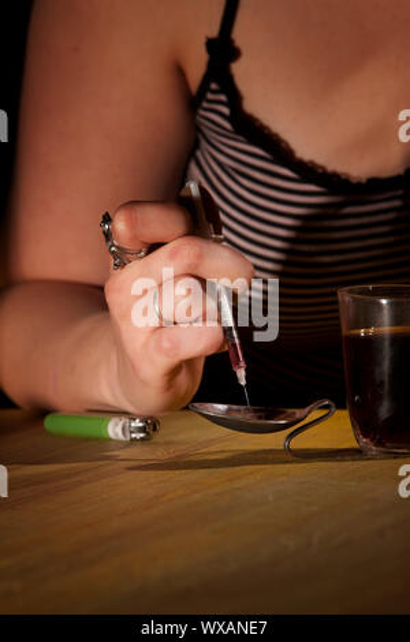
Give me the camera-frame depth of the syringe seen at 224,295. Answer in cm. 62.1 centimeters
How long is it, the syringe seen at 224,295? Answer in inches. 4.8 inches
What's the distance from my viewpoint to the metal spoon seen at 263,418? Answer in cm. 60.5 centimeters
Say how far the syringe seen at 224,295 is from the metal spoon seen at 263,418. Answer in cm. 6.9 centimeters
